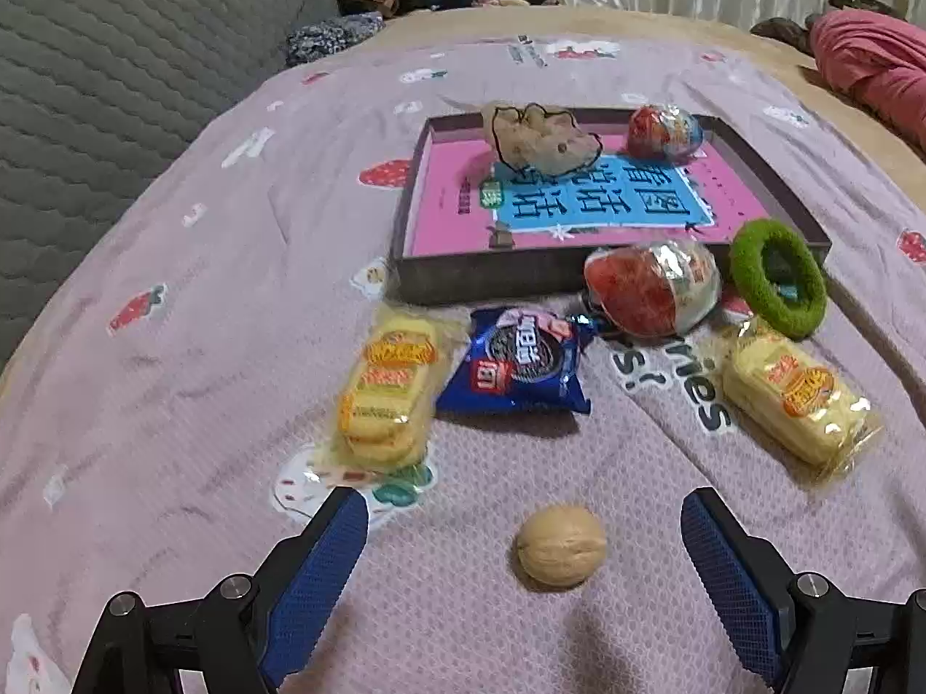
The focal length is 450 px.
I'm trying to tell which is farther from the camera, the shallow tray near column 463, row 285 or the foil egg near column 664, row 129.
foil egg
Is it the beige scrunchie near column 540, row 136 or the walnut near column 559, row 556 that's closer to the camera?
walnut
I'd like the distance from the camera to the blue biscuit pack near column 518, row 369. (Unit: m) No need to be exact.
0.21
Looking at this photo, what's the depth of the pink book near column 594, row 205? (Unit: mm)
333
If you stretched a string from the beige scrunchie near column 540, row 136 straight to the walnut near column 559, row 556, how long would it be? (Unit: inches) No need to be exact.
12
